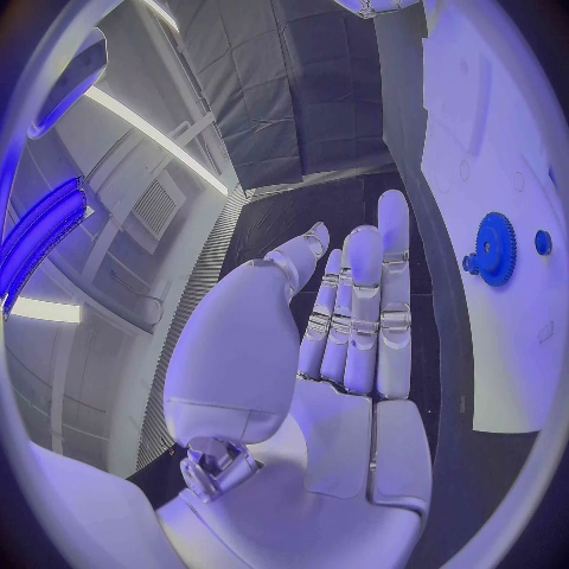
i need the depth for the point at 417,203 29.8 cm or so.
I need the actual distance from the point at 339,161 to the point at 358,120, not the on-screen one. Looks like 31.3 cm.
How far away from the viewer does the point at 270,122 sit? The point at 270,122 sits about 93.3 cm away.
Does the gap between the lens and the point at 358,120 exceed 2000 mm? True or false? false
